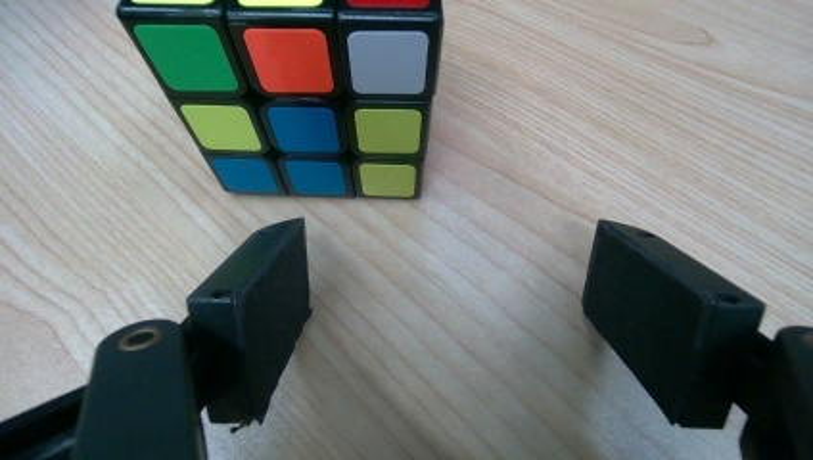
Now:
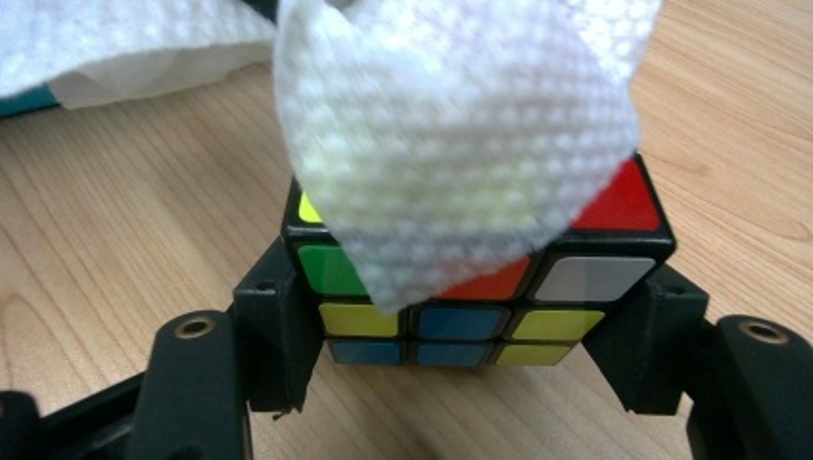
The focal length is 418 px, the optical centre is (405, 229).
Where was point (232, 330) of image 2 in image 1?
on the gripper
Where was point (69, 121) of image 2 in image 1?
out of view
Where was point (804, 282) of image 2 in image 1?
[696, 81]
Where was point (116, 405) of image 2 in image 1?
on the gripper
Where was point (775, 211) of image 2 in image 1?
[677, 22]
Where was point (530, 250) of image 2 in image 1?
moved
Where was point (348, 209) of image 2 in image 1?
out of view
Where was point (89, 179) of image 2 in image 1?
out of view
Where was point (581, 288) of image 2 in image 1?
moved
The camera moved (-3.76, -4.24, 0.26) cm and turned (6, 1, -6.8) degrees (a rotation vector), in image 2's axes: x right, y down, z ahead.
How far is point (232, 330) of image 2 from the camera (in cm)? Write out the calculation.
In image 1: it moves with the camera, so can't triangulate
Depth ≈ 5.9 cm
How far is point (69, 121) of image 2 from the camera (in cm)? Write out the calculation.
In image 1: out of view, so can't triangulate
Depth ≈ 16.4 cm
